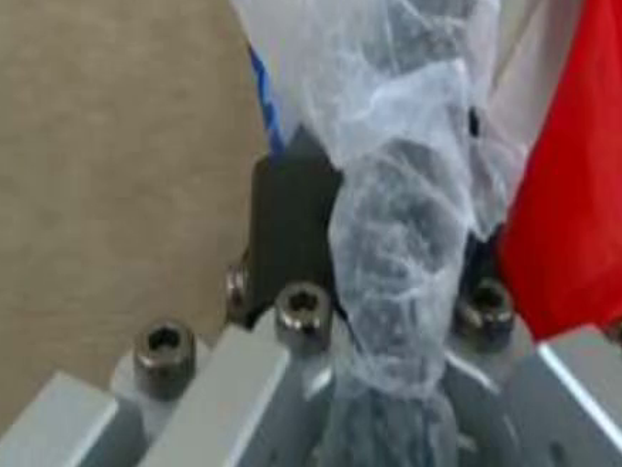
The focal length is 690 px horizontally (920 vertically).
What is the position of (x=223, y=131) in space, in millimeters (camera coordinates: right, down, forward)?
(-60, -53, 475)

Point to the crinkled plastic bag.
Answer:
[401,54]

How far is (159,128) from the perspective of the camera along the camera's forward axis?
1.525ft

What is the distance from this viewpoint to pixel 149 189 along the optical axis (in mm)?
452

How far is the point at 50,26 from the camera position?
0.47 metres

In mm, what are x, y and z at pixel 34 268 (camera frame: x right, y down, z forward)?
(-169, 16, 421)

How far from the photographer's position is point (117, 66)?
1.541 ft

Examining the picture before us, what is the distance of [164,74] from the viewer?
47.6 centimetres

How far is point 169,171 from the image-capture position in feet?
1.50

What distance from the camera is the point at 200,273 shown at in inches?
17.57

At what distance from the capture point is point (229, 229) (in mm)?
457
